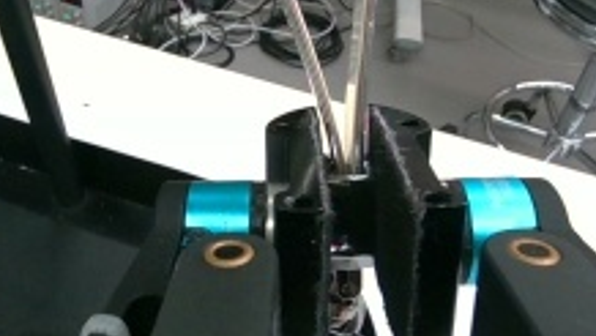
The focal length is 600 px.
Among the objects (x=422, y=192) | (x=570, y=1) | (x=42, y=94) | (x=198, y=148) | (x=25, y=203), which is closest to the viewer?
(x=422, y=192)

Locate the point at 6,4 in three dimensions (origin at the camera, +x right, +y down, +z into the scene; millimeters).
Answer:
(-88, -50, 174)

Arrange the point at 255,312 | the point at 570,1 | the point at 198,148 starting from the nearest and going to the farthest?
1. the point at 255,312
2. the point at 198,148
3. the point at 570,1

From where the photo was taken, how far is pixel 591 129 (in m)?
1.304

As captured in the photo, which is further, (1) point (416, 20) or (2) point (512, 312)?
(1) point (416, 20)

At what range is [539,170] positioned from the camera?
0.333m

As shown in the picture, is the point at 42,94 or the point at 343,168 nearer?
the point at 343,168

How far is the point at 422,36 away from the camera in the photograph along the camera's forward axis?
162.4 centimetres

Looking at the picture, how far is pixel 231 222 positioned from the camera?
0.085 meters

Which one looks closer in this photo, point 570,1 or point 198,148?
point 198,148

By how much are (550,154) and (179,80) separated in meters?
1.015

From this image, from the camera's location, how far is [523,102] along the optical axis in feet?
4.418

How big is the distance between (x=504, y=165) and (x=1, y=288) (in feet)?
0.842

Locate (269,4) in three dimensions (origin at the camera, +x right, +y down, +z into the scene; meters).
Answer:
(-0.075, -0.427, 1.524)

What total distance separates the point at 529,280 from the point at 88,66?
1.045 ft

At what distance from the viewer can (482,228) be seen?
0.084 meters

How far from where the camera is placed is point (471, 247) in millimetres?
84

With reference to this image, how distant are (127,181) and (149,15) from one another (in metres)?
1.286

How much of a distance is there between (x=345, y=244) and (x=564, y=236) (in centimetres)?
3.8

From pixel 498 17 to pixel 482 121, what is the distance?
0.561m

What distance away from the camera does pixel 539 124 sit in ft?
4.373

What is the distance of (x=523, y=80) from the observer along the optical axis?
152.9 centimetres

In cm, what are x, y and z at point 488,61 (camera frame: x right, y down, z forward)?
(50.2, -28.4, 157.5)
